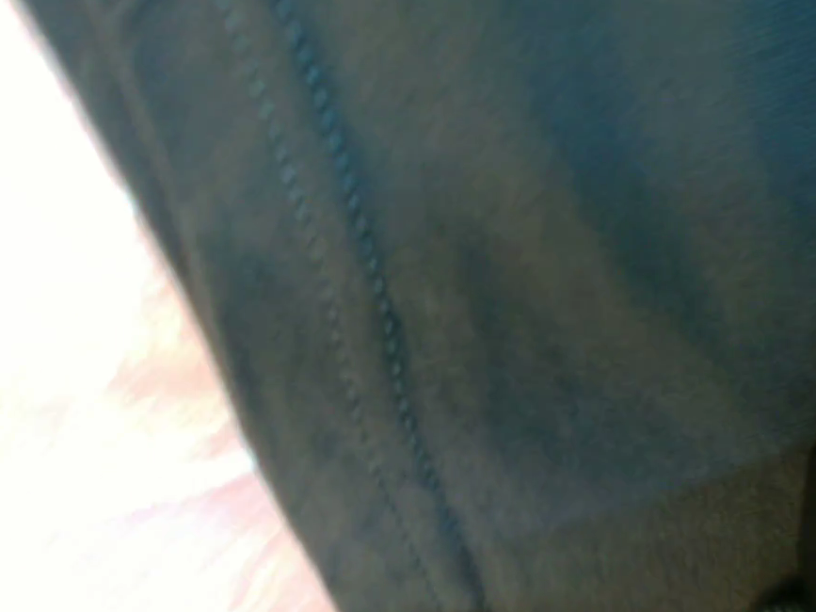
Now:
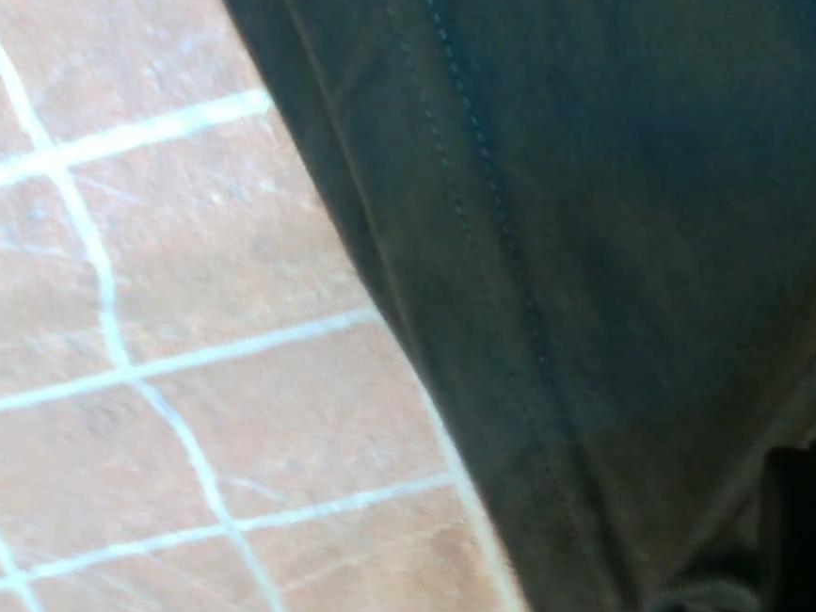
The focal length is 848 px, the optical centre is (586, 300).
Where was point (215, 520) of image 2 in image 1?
out of view
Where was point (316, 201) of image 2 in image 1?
[202, 329]
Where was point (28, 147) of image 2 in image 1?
out of view
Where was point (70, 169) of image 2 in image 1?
out of view
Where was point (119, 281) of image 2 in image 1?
out of view
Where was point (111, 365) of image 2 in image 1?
out of view
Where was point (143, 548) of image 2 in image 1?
out of view
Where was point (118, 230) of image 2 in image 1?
out of view
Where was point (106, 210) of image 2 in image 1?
out of view
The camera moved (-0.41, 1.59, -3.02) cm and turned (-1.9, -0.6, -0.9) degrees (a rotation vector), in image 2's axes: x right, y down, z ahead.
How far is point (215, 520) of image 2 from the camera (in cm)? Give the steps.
In image 1: out of view, so can't triangulate
Depth by eye ≈ 16.9 cm
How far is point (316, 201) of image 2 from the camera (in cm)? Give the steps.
In image 1: (202, 329)
Lens distortion: small
Without the rotation = (202, 329) rotated by (1.9, 0.6, 0.9) degrees = (213, 295)
Parallax in x = 213 - 316 = -103 px
Pixels from centre = 213 - 586 = -373 px
Depth = (focal length × move right - pixels from centre × move ahead) / parallax = (848 × (-0.41) - (-373) × (-3.02)) / (-103) = (-347.68 - 1126.46) / (-103) = -1474.14 / (-103) = 14.3 cm
